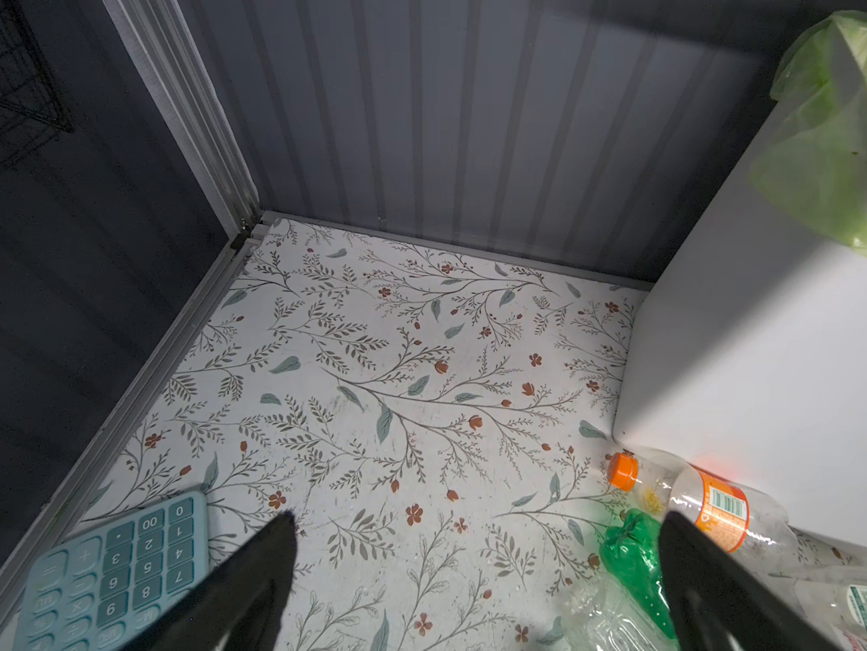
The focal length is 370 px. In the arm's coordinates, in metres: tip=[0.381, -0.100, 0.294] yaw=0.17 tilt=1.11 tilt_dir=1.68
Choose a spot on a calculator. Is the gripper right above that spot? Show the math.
Calculator: at (112, 568)
Going straight down, the gripper lands at: (437, 595)
Gap right in the image ≈ -0.255 m
Gap up in the image ≈ 0.016 m
Image right, in the arm's axes = (cos(yaw), sin(yaw)) = (cos(0.17), sin(0.17)) = (0.986, 0.169)
Image up, in the arm's axes = (-sin(yaw), cos(yaw)) = (-0.169, 0.986)
Move = gap right × image right + gap up × image up = -0.255 × (0.986, 0.169) + 0.016 × (-0.169, 0.986) = (-0.254, -0.027) m
Target = tip + move = (0.381, -0.100) + (-0.254, -0.027) = (0.127, -0.127) m
Distance to move = √((-0.254)² + (-0.027)²) = 0.255 m
Lined up (within 0.02 m)? 0.255 ≥ 0.02, so no
